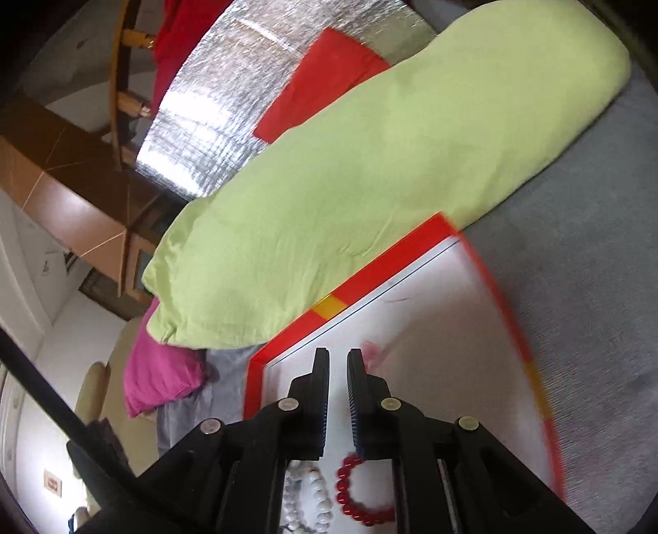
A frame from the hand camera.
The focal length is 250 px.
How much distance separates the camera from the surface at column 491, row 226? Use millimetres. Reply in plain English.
Looks like 149 millimetres.
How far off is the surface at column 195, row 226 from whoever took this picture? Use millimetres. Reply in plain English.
The camera is 316 millimetres from the surface at column 195, row 226.
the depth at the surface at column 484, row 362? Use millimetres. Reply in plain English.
About 113 millimetres.
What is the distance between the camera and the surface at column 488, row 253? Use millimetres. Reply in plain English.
The camera is 143 millimetres from the surface at column 488, row 253.
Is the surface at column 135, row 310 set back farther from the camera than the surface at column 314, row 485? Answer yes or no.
yes
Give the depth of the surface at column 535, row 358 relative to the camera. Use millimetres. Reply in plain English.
It's 93 millimetres away.
